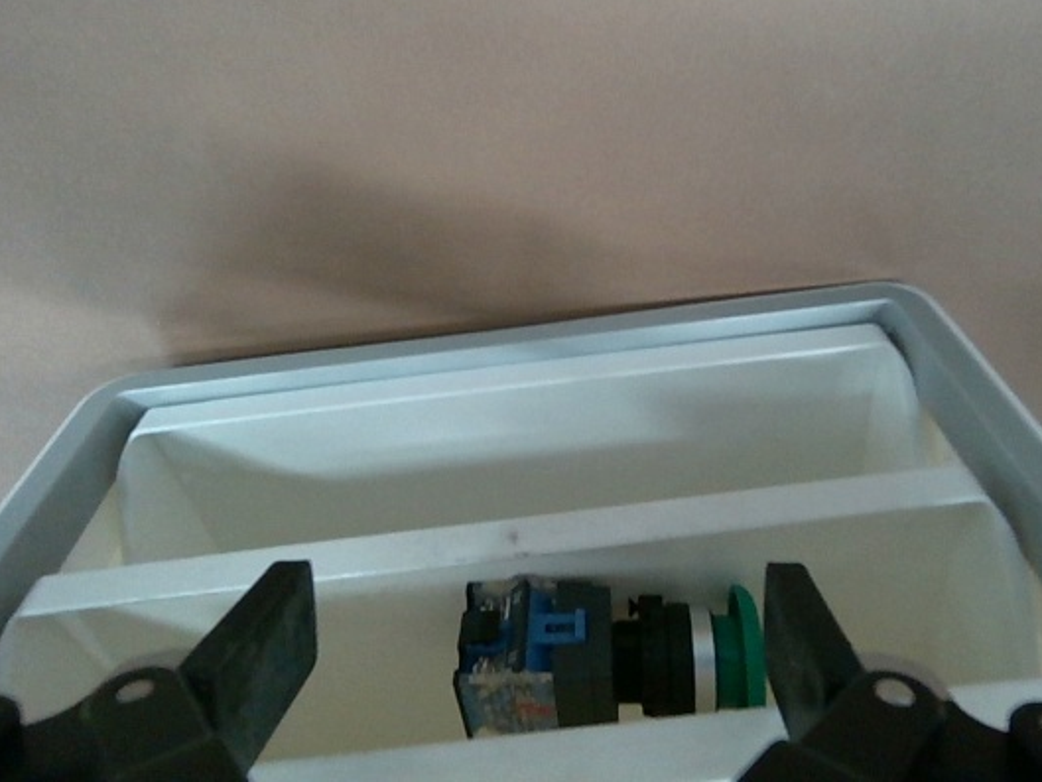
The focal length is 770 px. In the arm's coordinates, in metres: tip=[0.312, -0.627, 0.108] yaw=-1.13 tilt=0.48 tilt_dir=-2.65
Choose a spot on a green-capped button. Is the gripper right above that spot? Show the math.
Green-capped button: at (611, 654)
Where the gripper would land: (545, 339)
Offset right in the image ≈ 0.016 m
Offset up in the image ≈ -0.034 m
Image right, in the arm's axes = (cos(yaw), sin(yaw)) = (cos(-1.13), sin(-1.13)) = (0.427, -0.904)
Image up, in the arm's axes = (-sin(yaw), cos(yaw)) = (0.904, 0.427)
Move = offset right × image right + offset up × image up = 0.016 × (0.427, -0.904) + (-0.034) × (0.904, 0.427) = (-0.024, -0.029) m
New position = tip + move = (0.312, -0.627) + (-0.024, -0.029) = (0.288, -0.656) m
Length of the move = √((-0.024)² + (-0.029)²) = 0.038 m
Lined up (within 0.02 m)? 0.038 ≥ 0.02, so no
